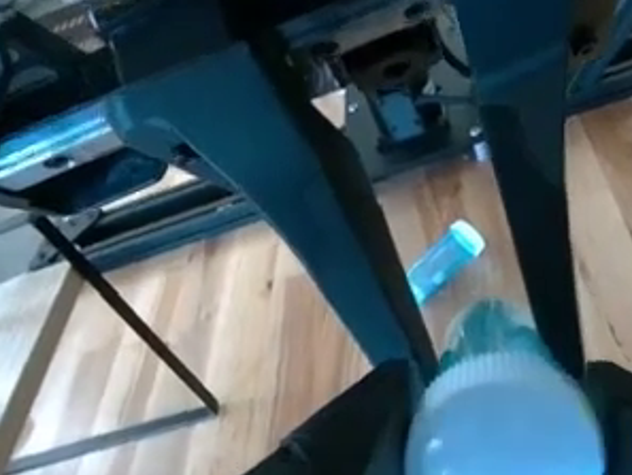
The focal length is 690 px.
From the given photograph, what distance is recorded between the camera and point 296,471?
69 millimetres

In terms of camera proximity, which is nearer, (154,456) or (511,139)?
(511,139)

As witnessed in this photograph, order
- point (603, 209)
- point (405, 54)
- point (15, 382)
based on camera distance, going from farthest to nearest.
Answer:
point (603, 209) → point (15, 382) → point (405, 54)

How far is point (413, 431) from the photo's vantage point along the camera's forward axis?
3.35 inches

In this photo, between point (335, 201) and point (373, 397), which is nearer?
point (373, 397)

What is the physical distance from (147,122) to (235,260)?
0.471 metres

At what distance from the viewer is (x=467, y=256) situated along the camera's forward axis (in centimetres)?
46.2

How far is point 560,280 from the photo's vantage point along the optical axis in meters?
0.122

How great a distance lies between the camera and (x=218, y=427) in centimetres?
46.4

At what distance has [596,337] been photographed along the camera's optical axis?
0.374 metres

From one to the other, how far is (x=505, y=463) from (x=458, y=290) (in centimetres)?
38.0

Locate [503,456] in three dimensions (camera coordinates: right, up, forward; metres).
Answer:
(0.023, -0.027, 0.081)

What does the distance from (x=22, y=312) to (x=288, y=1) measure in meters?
0.295

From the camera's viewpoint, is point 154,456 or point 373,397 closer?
point 373,397

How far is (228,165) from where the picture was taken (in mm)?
130

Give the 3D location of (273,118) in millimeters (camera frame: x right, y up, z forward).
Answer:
(-7, 21, 125)

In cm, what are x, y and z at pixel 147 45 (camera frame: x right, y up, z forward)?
(-2.7, 3.2, 12.3)

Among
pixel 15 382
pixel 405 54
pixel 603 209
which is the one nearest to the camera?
pixel 405 54

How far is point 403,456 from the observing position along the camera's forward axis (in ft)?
0.281

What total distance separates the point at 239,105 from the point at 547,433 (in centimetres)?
7.6

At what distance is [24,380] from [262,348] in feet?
0.627

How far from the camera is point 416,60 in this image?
154 mm

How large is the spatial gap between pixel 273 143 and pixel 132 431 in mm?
418
